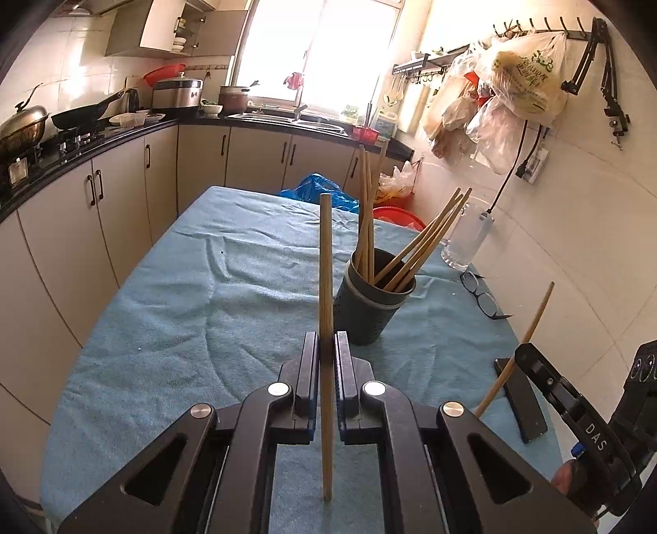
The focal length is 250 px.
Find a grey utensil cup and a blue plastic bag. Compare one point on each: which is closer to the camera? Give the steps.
Grey utensil cup: at (364, 308), depth ≈ 27.2 cm
Blue plastic bag: at (308, 192), depth ≈ 96.3 cm
Compare the depths: 27.2 < 96.3
Answer: grey utensil cup
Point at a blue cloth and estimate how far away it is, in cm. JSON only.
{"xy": [220, 304], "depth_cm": 30.3}
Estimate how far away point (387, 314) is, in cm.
27.6
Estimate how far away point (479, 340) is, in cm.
37.7
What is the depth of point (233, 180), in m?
1.410
